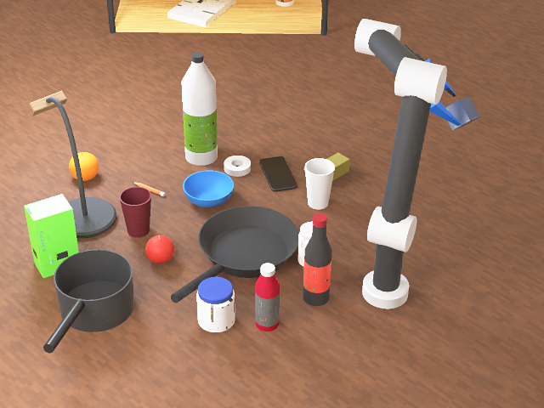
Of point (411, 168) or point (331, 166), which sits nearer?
point (411, 168)

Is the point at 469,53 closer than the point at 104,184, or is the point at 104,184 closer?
the point at 104,184

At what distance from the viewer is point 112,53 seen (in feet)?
10.353

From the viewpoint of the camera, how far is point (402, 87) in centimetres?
201.9

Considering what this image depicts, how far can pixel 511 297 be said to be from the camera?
7.457ft

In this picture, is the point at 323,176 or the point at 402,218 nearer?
the point at 402,218

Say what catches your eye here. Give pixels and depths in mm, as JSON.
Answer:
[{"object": "cup", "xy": [319, 182], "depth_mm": 2463}, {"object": "phone", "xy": [278, 173], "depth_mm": 2633}]

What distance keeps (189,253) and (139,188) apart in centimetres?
20.2

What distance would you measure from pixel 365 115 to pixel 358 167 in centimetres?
26.6

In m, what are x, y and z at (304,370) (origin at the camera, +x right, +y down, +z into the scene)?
(0.069, 0.348, 2.089)

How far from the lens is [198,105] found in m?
2.559

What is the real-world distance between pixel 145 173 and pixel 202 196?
0.188m

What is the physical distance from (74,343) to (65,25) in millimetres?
1481

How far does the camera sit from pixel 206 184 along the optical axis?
258.0cm

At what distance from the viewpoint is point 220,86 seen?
3002mm

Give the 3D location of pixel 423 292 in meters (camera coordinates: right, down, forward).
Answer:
(0.347, 0.203, 2.283)

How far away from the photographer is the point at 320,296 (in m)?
2.227

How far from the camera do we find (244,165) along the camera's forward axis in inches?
104.06
